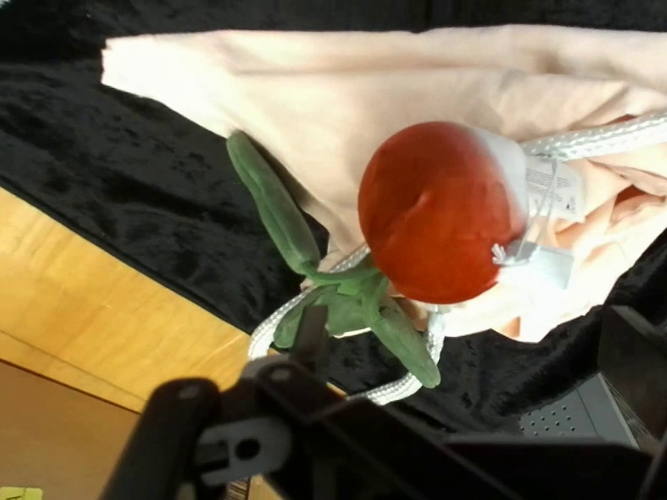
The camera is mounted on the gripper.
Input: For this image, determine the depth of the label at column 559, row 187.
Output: Estimated at 9.4 in.
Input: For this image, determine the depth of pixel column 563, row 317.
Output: Estimated at 12.5 in.
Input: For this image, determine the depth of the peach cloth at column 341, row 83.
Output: Estimated at 9.8 in.
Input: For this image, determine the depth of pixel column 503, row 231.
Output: Estimated at 7.1 in.
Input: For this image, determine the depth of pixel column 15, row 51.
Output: Estimated at 10.7 in.
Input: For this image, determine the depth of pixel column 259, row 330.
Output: Estimated at 14.1 in.
